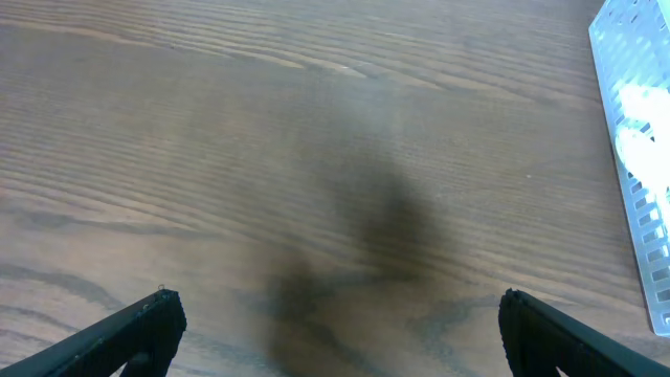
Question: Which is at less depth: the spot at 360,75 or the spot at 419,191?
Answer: The spot at 419,191.

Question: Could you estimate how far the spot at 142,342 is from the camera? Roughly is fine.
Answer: Around 0.08 metres.

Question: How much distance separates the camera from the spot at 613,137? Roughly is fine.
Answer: Around 0.29 metres.

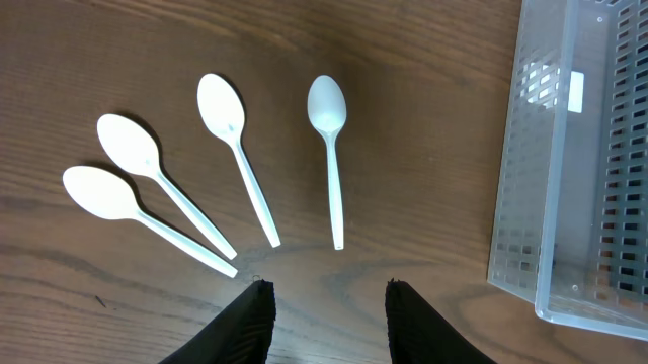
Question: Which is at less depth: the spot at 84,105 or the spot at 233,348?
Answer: The spot at 233,348.

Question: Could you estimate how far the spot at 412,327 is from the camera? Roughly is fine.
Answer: Around 0.07 metres.

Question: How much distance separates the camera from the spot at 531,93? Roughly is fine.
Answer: Around 0.30 metres.

